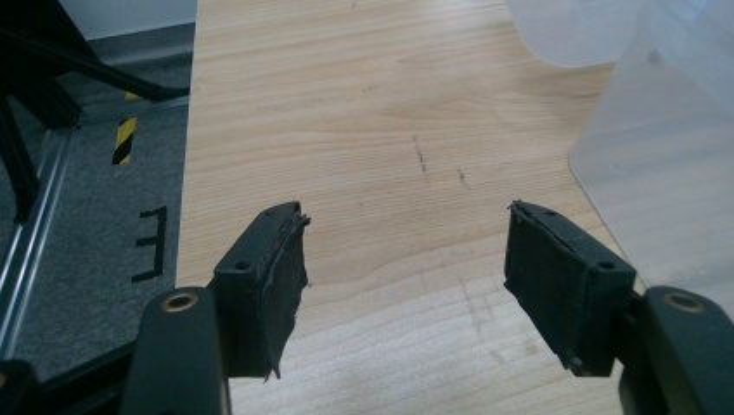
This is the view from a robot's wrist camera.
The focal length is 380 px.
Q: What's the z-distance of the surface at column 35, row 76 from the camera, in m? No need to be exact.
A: 1.01
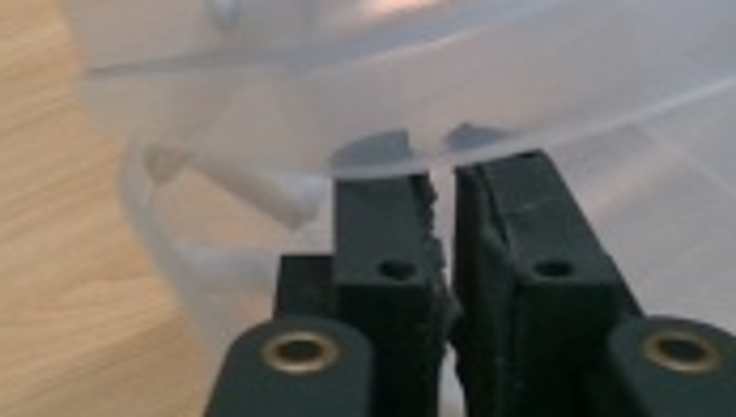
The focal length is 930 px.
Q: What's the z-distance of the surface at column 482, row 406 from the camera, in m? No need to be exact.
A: 0.09
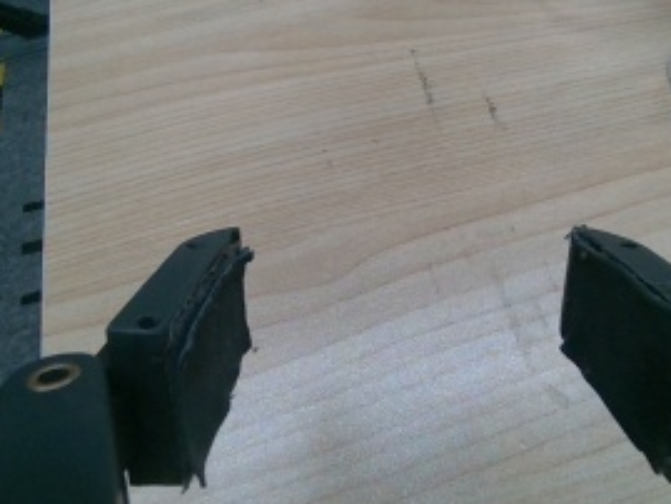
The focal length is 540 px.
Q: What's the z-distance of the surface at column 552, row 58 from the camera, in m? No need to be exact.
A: 0.21
